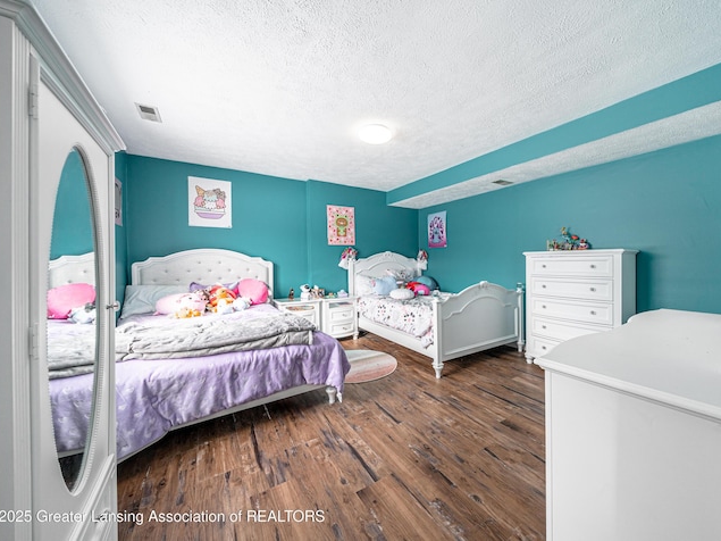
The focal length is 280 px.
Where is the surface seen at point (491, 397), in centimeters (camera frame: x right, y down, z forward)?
(112, 108, 239)

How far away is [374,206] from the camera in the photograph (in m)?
4.84

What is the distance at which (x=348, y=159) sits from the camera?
338 centimetres

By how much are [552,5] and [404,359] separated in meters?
3.07

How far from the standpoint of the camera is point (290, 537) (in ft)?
3.97

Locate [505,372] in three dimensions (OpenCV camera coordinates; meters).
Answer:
(1.52, 1.06, 2.92)

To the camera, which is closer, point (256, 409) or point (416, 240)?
point (256, 409)

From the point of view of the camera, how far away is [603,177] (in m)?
2.95

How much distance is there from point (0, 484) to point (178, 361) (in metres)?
1.36

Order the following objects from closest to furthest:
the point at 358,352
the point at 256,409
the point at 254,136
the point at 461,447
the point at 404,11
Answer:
1. the point at 404,11
2. the point at 461,447
3. the point at 256,409
4. the point at 254,136
5. the point at 358,352

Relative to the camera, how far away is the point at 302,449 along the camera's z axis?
1.76m

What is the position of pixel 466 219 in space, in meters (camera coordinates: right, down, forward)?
(1.69, -0.81, 4.47)

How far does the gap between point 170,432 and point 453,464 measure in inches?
75.0

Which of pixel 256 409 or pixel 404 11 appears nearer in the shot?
pixel 404 11

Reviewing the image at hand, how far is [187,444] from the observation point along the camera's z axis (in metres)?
1.82

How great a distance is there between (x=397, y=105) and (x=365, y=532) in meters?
2.66

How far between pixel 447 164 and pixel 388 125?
4.43 ft

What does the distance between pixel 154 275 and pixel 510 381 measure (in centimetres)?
404

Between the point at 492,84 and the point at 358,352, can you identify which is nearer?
the point at 492,84

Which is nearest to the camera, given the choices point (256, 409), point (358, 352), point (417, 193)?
point (256, 409)

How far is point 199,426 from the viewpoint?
6.70 ft

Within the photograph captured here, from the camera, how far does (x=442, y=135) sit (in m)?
2.77

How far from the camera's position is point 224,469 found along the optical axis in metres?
1.59
